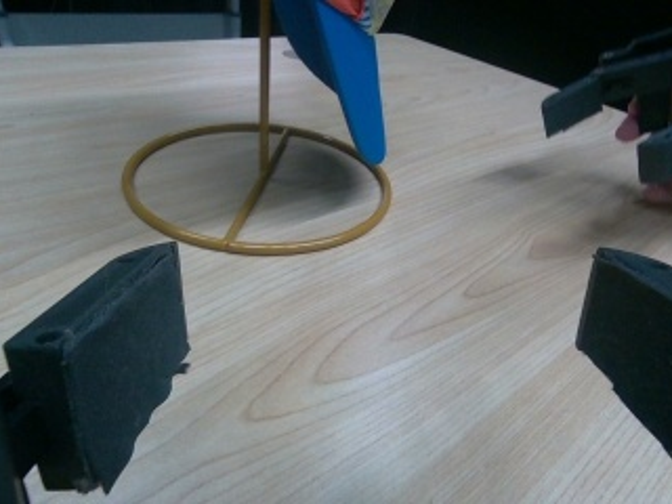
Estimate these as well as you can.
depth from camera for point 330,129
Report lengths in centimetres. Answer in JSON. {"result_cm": 36.9}
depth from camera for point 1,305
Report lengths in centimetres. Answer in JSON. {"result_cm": 17.9}
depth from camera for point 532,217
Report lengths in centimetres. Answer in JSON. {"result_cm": 28.9}
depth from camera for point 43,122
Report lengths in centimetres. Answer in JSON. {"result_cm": 31.5}
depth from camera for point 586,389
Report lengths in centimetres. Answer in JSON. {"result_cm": 17.8}
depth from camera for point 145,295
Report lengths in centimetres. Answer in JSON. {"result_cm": 7.7}
